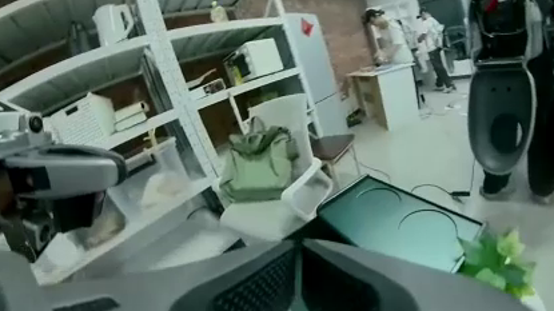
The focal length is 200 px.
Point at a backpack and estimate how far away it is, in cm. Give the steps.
Pixel: (260, 156)
Edge pixels: (253, 201), (267, 129)
Apparent size = sqrt((267 - 253)^2 + (201 - 129)^2) = 73 px
True size ≈ 39.4 cm
Depth = focal length * true size / apparent size = 200 * 39.4 / 73 = 107.9 cm
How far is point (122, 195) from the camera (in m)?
0.742
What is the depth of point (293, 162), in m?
1.036
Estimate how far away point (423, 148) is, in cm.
172.7
